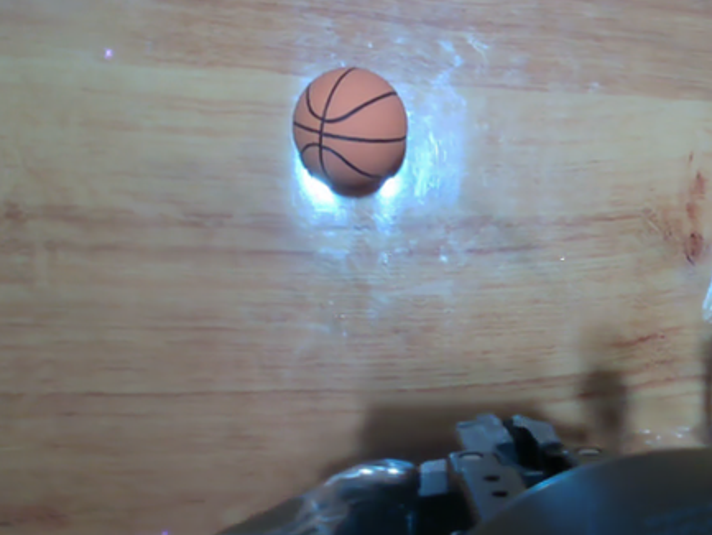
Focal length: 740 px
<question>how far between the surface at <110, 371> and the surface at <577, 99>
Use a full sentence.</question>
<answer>The distance from the surface at <110, 371> to the surface at <577, 99> is 30.6 centimetres.</answer>
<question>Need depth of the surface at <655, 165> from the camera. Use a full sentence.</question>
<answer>Along the camera's viewing axis, the surface at <655, 165> is 41.7 centimetres out.</answer>
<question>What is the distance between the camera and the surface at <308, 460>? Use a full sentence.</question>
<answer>The distance from the camera to the surface at <308, 460> is 42.6 centimetres.</answer>
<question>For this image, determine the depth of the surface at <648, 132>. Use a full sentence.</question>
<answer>The depth of the surface at <648, 132> is 41.7 centimetres.</answer>
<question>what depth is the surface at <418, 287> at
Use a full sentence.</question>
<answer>The depth of the surface at <418, 287> is 42.3 centimetres.</answer>
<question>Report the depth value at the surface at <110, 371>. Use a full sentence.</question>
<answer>From the viewpoint of this photo, the surface at <110, 371> is 42.9 centimetres away.</answer>
